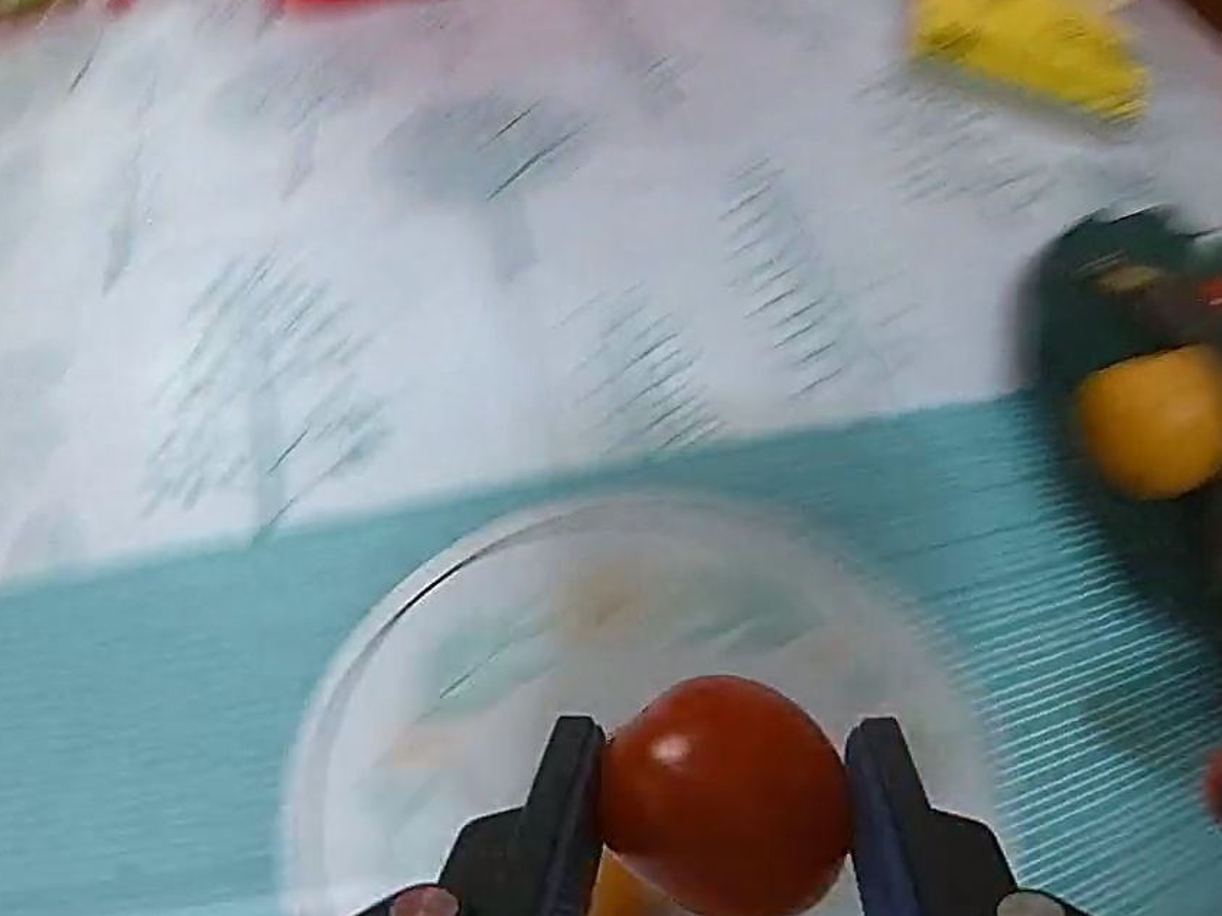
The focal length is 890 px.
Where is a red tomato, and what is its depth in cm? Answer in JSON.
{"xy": [720, 796], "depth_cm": 10.7}
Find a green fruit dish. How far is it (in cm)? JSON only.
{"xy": [1137, 283], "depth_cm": 34.0}
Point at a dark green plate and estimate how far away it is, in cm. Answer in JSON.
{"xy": [1081, 328], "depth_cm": 32.9}
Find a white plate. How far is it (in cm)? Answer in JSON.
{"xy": [576, 609], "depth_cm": 25.5}
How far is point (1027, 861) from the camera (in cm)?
23.8
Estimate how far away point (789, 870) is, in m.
0.11
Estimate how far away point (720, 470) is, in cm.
28.7
